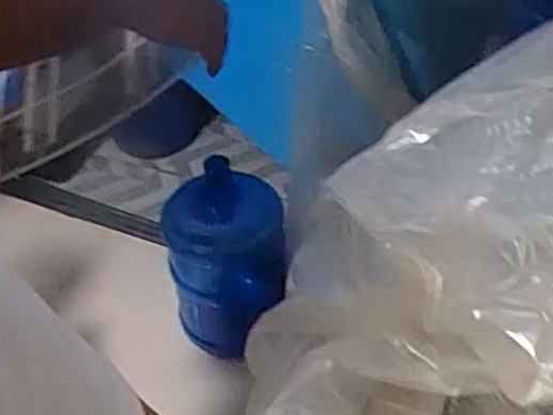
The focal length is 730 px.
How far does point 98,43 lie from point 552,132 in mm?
588

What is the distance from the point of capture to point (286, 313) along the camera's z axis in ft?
2.037

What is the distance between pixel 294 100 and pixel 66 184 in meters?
0.933

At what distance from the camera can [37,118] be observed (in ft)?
3.384

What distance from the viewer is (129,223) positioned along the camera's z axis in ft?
6.799

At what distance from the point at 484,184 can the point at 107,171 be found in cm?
169.5

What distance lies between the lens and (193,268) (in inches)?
61.62

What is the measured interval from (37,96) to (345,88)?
1.821 ft

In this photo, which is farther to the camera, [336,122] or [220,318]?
[220,318]

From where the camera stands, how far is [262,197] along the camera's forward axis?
5.084ft

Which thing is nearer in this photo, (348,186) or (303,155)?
(348,186)

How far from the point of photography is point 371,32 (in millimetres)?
1345

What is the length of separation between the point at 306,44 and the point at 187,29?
0.627m

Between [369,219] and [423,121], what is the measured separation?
171 mm

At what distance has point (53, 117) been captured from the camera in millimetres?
1017

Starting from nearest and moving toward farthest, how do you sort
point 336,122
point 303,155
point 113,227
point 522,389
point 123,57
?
point 522,389 → point 123,57 → point 336,122 → point 303,155 → point 113,227

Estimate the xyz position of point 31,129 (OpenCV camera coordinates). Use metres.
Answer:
(-0.344, -0.110, 1.038)

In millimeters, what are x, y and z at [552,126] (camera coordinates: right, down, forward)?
(222, -66, 586)

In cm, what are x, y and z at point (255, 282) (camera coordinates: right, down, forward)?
(-4.3, 15.7, 153.4)

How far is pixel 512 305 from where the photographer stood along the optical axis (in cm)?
46.3

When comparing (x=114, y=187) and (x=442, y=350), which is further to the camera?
(x=114, y=187)

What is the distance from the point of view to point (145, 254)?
2.062 metres

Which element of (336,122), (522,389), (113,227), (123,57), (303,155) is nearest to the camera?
(522,389)
